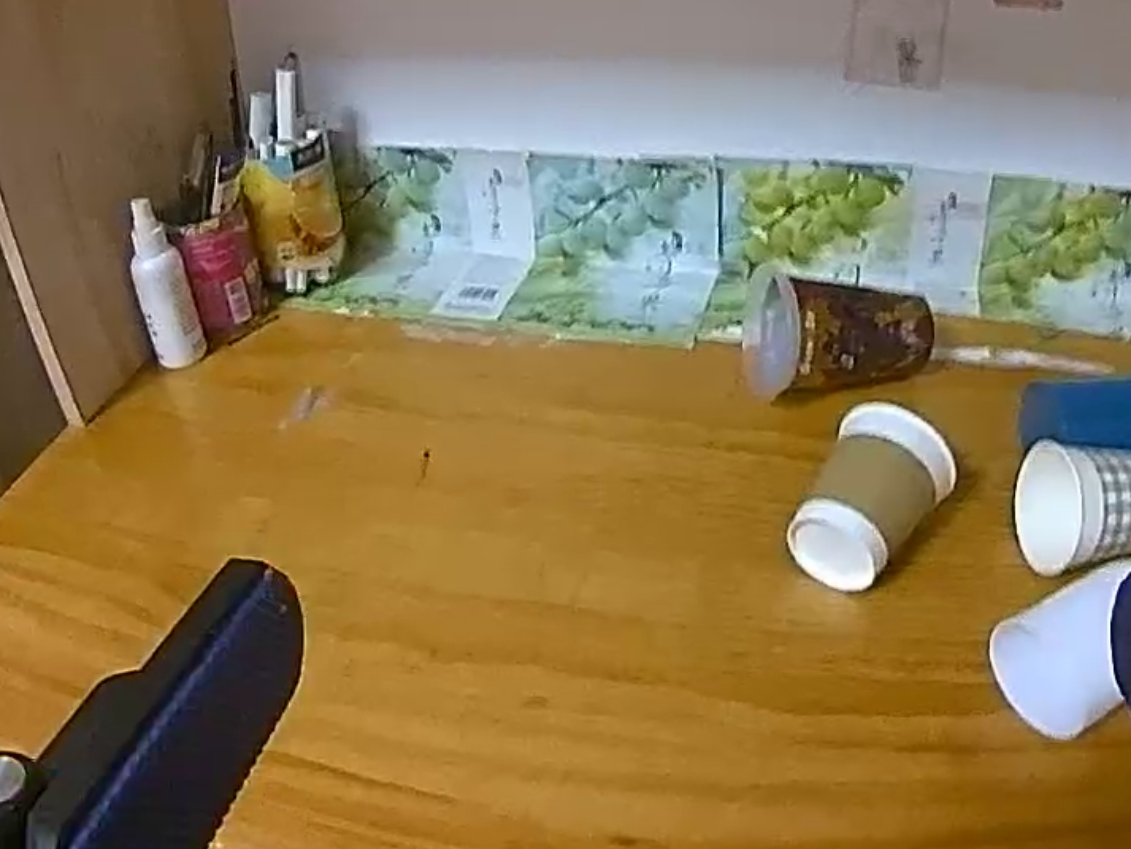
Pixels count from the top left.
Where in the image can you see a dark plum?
I don't see any dark plum in this image.
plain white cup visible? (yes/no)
Yes.
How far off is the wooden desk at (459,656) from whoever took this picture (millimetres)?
About 453 mm.
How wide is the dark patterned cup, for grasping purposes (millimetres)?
Maybe 70 mm.
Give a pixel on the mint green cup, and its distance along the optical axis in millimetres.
There isn't a mint green cup in this view.
